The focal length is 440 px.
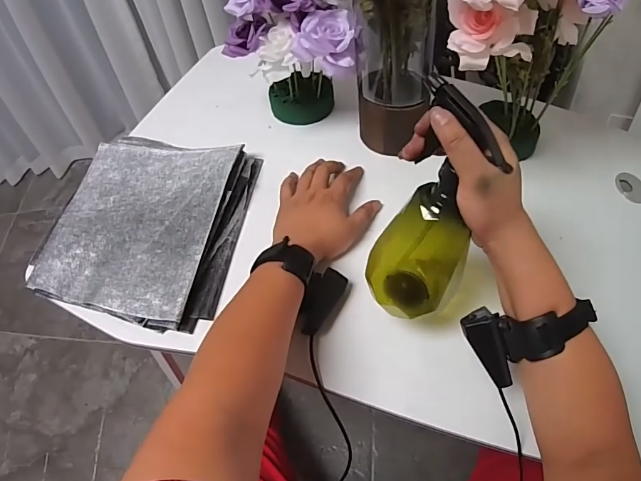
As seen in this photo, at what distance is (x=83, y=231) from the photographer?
555mm

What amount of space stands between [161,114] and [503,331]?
654 millimetres

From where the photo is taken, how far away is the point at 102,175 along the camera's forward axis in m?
0.610

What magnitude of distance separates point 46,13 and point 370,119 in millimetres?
1259

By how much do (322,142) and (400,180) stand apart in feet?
0.420

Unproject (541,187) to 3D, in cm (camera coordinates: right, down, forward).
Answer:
(29.4, -7.3, 53.0)

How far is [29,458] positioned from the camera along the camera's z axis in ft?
3.515

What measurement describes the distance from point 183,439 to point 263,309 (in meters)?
0.136

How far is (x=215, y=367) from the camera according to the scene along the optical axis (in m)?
0.303

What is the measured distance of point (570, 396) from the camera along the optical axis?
291mm

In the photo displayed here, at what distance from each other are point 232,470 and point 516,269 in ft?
0.816

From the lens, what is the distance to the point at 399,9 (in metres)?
0.427

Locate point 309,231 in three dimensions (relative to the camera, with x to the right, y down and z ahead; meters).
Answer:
(-0.012, -0.010, 0.478)

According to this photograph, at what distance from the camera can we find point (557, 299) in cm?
30.3

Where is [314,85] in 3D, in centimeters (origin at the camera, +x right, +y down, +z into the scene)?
(-0.8, -23.0, 62.2)

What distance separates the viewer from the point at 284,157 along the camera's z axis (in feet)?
2.008

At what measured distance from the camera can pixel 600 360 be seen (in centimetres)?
29.4

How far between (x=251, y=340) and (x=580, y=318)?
26.8 cm
